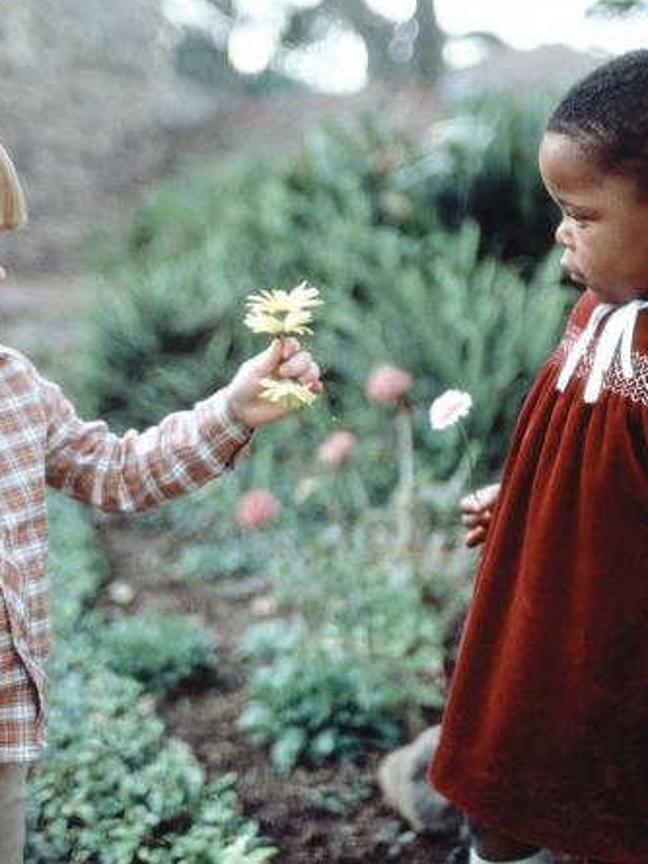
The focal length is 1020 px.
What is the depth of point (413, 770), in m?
2.633
